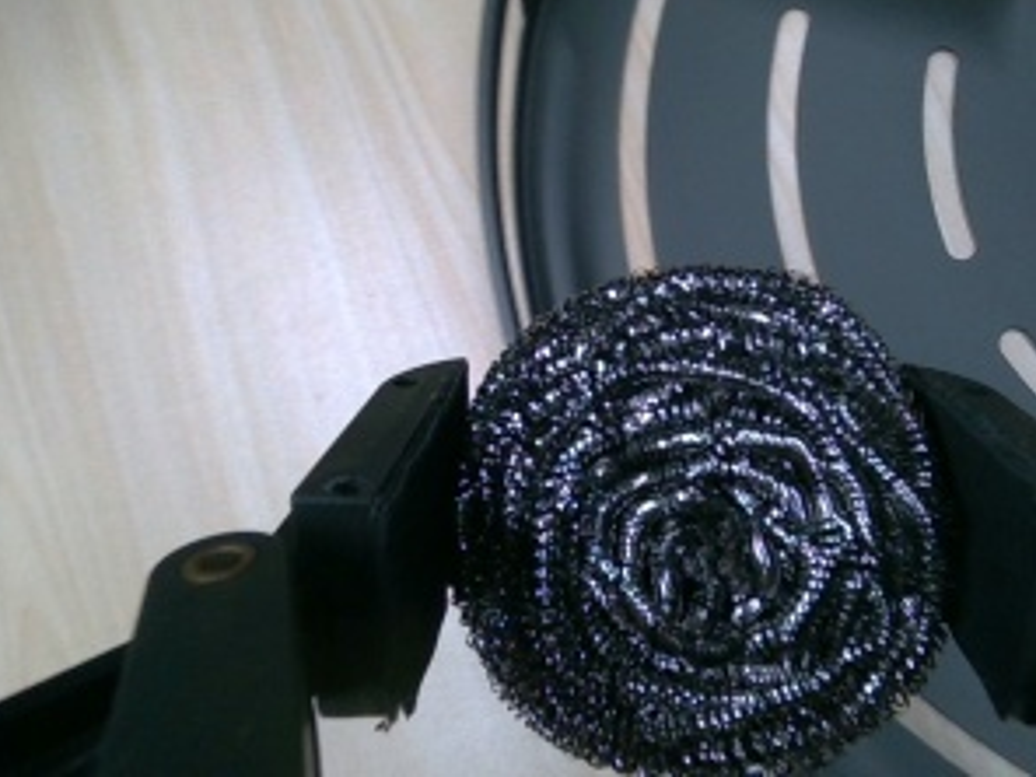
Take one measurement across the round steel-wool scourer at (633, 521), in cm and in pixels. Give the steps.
Real size ≈ 4.8 cm
Endpoints: (460, 521), (943, 521)
Apparent size = 943 − 460 = 483 px
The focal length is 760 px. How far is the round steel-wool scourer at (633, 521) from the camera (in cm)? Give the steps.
Depth = focal length × real size ÷ apparent size = 760 × 4.8 ÷ 483 = 7.6 cm
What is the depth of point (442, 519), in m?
0.08
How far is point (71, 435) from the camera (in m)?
0.22
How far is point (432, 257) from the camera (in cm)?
21.2
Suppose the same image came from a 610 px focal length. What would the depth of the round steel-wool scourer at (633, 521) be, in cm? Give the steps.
Depth = focal length × real size ÷ apparent size = 610 × 4.8 ÷ 483 = 6.1 cm
